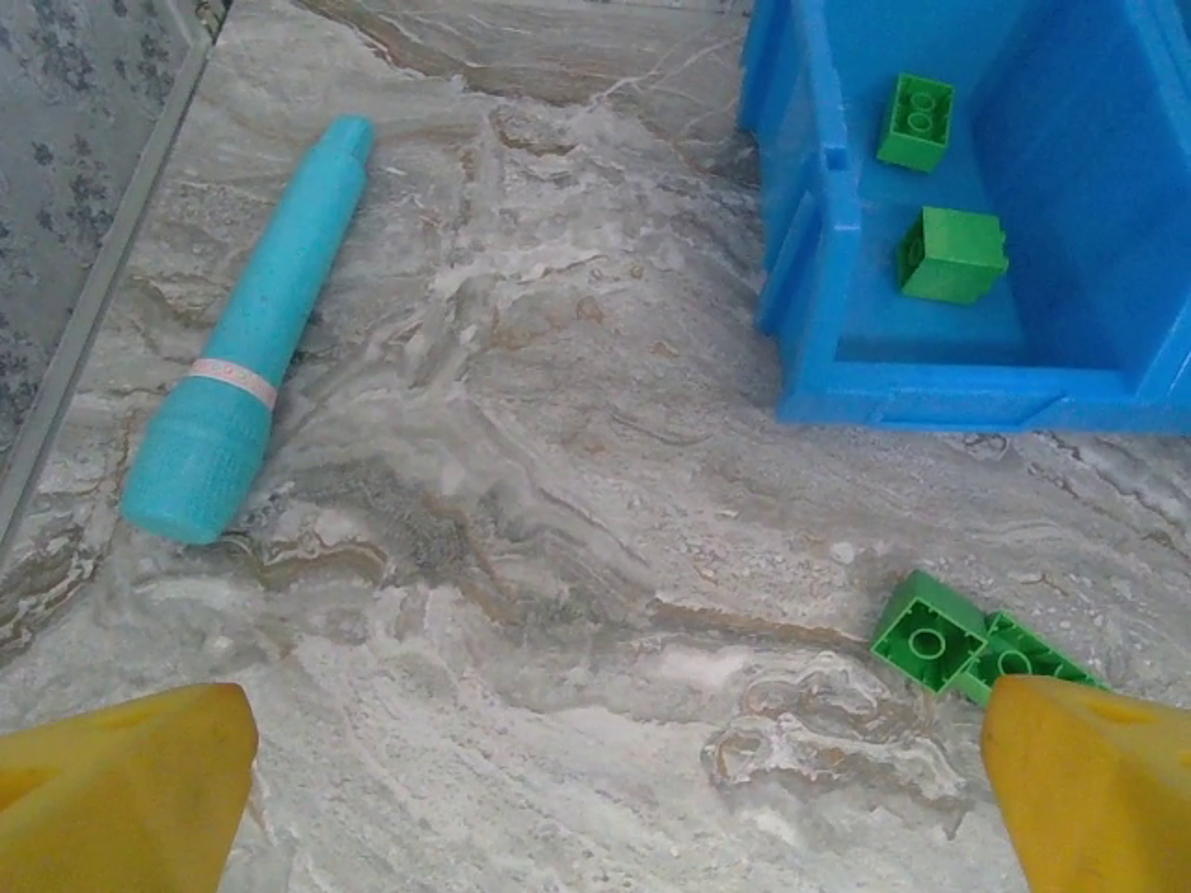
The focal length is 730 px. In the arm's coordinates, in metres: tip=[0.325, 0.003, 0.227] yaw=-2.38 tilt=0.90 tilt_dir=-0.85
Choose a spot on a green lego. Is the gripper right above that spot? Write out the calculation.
Green lego: at (916, 134)
Going straight down, the gripper lands at: (587, 773)
Gap right in the image ≈ 0.174 m
Gap up in the image ≈ 0.315 m
Image right, in the arm's axes = (cos(yaw), sin(yaw)) = (cos(-2.38), sin(-2.38)) = (-0.724, -0.690)
Image up, in the arm's axes = (-sin(yaw), cos(yaw)) = (0.690, -0.724)
Move = gap right × image right + gap up × image up = 0.174 × (-0.724, -0.690) + 0.315 × (0.690, -0.724) = (0.091, -0.348) m
Target = tip + move = (0.325, 0.003) + (0.091, -0.348) = (0.416, -0.345) m
Distance to move = √(0.091² + (-0.348)²) = 0.360 m
Lined up (within 0.02 m)? 0.360 ≥ 0.02, so no
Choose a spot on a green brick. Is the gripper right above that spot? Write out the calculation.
Green brick: at (927, 631)
Going straight down, the gripper lands at: (587, 773)
Gap right in the image ≈ 0.135 m
Gap up in the image ≈ 0.051 m
Image right, in the arm's axes = (cos(yaw), sin(yaw)) = (cos(-2.38), sin(-2.38)) = (-0.724, -0.690)
Image up, in the arm's axes = (-sin(yaw), cos(yaw)) = (0.690, -0.724)
Move = gap right × image right + gap up × image up = 0.135 × (-0.724, -0.690) + 0.051 × (0.690, -0.724) = (-0.063, -0.130) m
Target = tip + move = (0.325, 0.003) + (-0.063, -0.130) = (0.262, -0.127) m
Distance to move = √((-0.063)² + (-0.130)²) = 0.144 m
Lined up (within 0.02 m)? 0.144 ≥ 0.02, so no
